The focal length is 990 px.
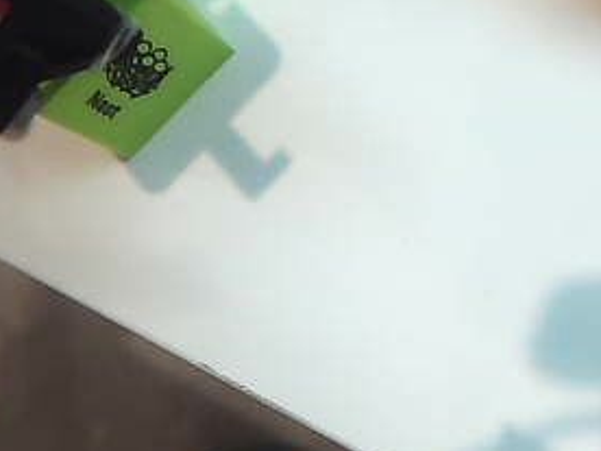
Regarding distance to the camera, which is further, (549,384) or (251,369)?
(251,369)

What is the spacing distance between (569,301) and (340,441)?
76mm

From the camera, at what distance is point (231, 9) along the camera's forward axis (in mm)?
327

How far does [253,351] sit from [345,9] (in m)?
0.110

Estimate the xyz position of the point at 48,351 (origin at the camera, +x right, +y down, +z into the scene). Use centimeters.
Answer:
(-32.6, 16.4, 128.6)

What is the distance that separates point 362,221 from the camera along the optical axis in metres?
0.295

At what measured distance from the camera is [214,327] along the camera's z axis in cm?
30.7

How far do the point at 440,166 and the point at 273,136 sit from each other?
2.21 inches

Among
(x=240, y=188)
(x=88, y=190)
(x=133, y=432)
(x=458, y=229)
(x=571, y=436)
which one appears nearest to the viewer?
(x=571, y=436)

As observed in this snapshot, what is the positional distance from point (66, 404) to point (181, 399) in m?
0.168

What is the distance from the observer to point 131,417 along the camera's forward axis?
4.002ft

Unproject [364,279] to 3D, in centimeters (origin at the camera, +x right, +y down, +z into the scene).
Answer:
(1.9, 1.6, 29.1)

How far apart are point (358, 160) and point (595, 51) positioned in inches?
2.93

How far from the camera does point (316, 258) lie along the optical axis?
29.8cm

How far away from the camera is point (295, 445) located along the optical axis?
44.37 inches

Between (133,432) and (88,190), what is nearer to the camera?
(88,190)

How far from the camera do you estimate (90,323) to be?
4.167ft

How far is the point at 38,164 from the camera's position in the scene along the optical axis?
34.6 cm

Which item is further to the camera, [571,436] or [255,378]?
[255,378]

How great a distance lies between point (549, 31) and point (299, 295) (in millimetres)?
106

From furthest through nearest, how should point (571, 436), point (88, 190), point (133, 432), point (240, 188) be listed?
point (133, 432) > point (88, 190) > point (240, 188) > point (571, 436)

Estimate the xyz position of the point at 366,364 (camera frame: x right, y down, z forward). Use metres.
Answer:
(0.019, 0.040, 0.286)

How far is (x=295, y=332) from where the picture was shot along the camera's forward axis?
29.6cm
